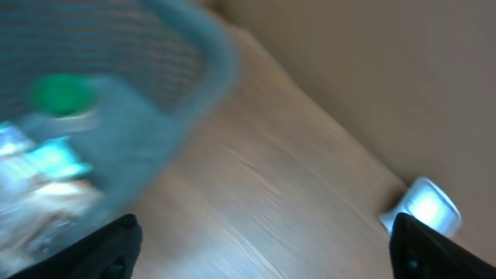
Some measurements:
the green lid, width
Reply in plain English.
That'd be about 6.6cm.
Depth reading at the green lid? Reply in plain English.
Estimated at 37.7cm.
